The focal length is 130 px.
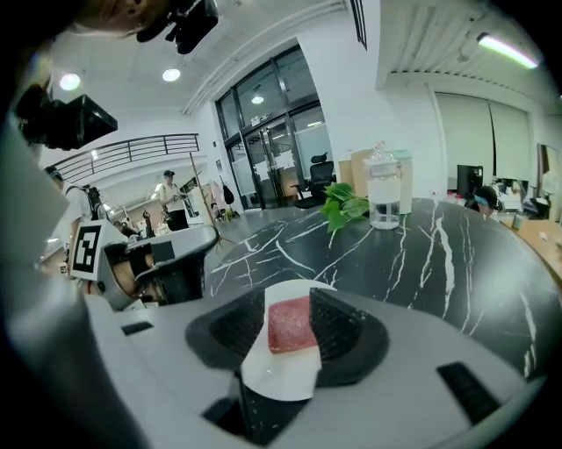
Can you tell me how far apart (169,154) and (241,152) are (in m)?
2.325

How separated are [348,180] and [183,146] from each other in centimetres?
503.9

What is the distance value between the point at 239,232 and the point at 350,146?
2840 mm

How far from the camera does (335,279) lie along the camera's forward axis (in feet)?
0.621

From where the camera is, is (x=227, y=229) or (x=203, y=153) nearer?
(x=227, y=229)

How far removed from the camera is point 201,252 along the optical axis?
13.5 centimetres

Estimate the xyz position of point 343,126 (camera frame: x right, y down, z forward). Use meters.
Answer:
(1.150, -1.867, 2.099)

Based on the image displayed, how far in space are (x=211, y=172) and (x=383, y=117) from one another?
4808 millimetres

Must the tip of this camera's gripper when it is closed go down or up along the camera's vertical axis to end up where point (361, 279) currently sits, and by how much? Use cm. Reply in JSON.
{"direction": "down", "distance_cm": 3.1}

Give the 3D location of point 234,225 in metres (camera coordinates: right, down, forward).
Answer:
(-1.286, 0.067, 3.276)

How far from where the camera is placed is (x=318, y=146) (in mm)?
2713

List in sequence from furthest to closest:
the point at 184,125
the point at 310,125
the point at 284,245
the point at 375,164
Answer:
1. the point at 184,125
2. the point at 310,125
3. the point at 284,245
4. the point at 375,164

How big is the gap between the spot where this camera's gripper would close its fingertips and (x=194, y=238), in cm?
10.6

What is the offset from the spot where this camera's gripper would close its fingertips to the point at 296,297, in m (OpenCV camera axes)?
(0.024, 0.052, 0.064)

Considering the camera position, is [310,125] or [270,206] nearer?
[310,125]

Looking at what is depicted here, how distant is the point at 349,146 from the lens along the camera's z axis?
221.0 centimetres

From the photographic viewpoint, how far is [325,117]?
2190 mm

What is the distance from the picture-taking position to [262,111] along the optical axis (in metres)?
2.869

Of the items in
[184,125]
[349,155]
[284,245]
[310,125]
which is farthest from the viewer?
[184,125]

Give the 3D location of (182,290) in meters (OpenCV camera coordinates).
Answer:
(-0.130, 0.086, 0.134)

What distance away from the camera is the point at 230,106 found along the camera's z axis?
10.203 feet

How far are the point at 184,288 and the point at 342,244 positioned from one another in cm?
29.4

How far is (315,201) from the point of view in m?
1.991

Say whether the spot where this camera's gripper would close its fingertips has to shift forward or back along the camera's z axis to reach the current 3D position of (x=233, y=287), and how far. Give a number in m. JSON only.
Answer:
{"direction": "forward", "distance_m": 0.123}

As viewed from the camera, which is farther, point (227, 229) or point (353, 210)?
point (227, 229)

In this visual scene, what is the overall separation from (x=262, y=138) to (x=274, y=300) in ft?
12.572

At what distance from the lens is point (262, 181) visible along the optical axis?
3.655 metres
